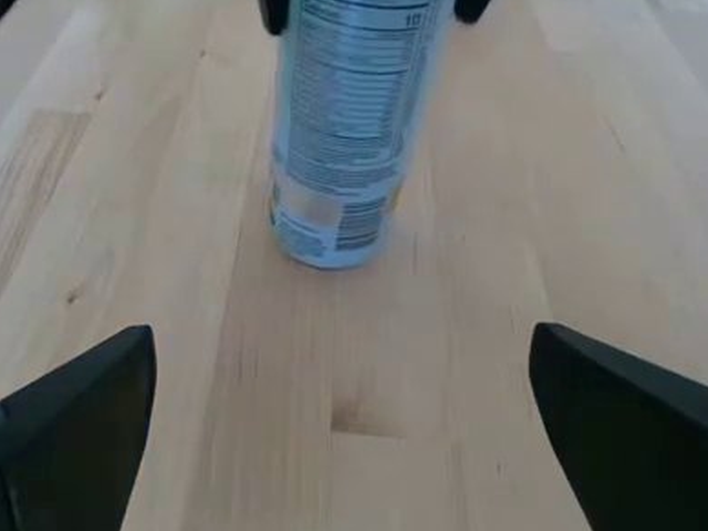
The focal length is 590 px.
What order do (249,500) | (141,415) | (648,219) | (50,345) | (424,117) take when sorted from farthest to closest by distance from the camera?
(424,117)
(648,219)
(50,345)
(249,500)
(141,415)

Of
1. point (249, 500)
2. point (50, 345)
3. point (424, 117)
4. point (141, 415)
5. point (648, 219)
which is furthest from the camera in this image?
point (424, 117)

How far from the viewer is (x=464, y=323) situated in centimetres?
26.2

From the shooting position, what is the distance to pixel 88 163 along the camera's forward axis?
0.963ft

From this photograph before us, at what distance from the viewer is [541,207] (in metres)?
0.318

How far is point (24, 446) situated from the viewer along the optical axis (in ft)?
0.198

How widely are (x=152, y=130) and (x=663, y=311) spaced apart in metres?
0.269

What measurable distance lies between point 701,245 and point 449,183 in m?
0.127

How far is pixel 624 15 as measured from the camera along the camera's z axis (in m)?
0.473

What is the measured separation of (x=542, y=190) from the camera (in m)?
0.327

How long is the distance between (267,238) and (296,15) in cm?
11.6

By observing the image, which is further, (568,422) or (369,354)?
(369,354)

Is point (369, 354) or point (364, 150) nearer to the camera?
point (364, 150)

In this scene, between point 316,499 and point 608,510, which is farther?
point 316,499

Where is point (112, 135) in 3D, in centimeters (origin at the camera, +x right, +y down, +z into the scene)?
(-13.2, -7.1, 31.0)

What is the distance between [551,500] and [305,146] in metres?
0.153

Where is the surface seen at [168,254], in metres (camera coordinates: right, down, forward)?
(-0.085, -0.005, 0.263)

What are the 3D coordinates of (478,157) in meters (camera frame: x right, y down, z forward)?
(0.068, -0.060, 0.337)

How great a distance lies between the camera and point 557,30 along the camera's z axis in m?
0.446

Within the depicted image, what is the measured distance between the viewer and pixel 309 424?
22.2cm

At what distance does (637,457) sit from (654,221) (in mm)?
269

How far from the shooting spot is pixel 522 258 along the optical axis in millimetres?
292

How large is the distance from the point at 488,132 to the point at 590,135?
6.2 centimetres
